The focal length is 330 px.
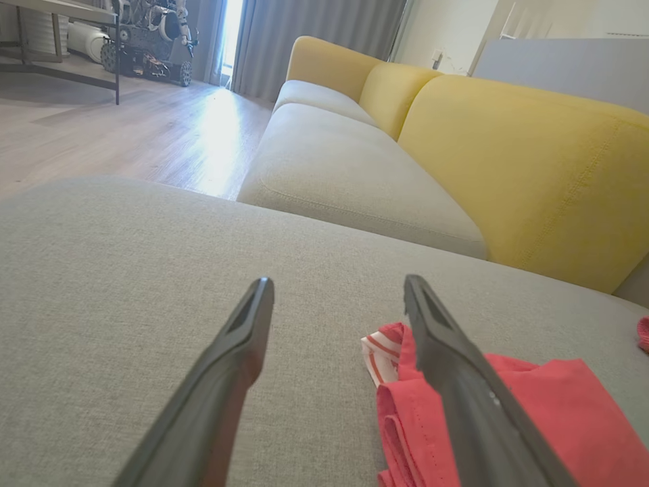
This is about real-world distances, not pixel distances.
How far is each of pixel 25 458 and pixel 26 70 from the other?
98.10 inches

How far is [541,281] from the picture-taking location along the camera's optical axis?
0.513m

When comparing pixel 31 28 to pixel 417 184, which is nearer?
pixel 417 184

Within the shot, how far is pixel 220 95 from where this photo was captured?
3.020 metres

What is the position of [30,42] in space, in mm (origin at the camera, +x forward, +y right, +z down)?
(2354, -2091, -1435)

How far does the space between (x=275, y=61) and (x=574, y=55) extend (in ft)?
9.608

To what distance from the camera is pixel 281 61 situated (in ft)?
11.153

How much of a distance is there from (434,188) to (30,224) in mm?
843

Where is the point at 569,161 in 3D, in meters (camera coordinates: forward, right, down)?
(0.633, 0.485, -0.164)

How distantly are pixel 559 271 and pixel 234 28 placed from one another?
142.28 inches

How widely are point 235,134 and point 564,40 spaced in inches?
67.90

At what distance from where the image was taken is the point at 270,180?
669mm

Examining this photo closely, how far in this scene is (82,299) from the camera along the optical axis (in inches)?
9.69

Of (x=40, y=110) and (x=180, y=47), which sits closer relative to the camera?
(x=40, y=110)

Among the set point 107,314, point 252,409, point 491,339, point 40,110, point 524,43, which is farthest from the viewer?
point 40,110

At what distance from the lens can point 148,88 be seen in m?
2.524

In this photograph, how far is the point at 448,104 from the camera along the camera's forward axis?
1.202 m

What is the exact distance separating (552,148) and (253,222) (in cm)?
65.1

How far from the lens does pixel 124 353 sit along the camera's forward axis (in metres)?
0.217

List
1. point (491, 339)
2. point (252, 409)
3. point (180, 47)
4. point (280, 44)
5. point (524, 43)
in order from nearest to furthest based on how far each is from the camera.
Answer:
1. point (252, 409)
2. point (491, 339)
3. point (524, 43)
4. point (180, 47)
5. point (280, 44)

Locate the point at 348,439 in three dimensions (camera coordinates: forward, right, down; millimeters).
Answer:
(204, 15, 126)

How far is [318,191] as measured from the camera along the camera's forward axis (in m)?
0.666

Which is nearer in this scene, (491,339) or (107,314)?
(107,314)
